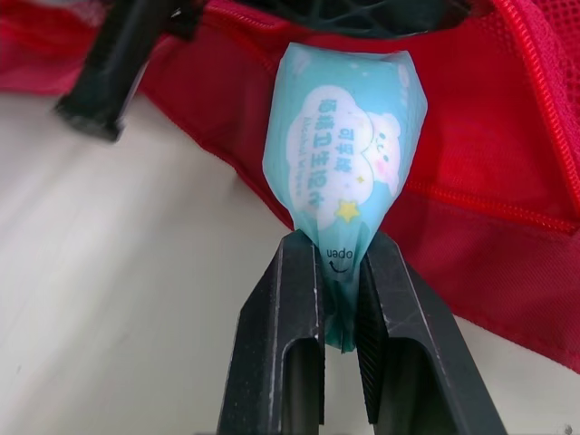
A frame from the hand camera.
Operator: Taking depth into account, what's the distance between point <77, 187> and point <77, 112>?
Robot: About 3.0 in
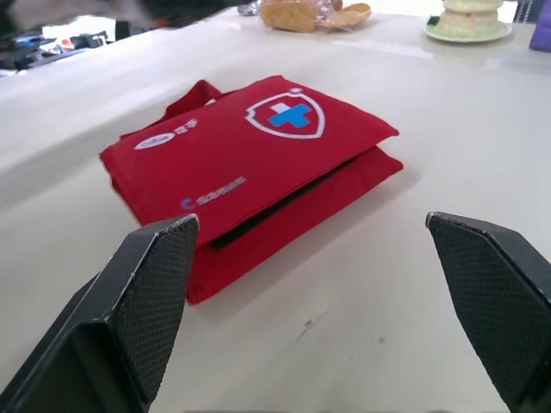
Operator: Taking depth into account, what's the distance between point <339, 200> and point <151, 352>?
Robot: About 6.9 in
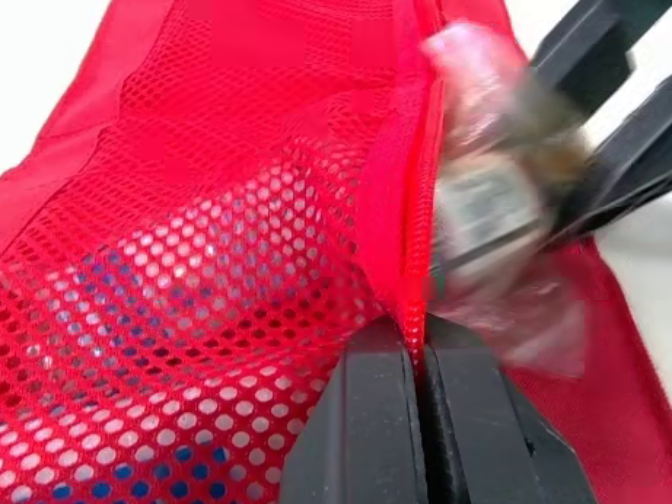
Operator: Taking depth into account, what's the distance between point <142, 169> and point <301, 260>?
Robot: About 2.8 in
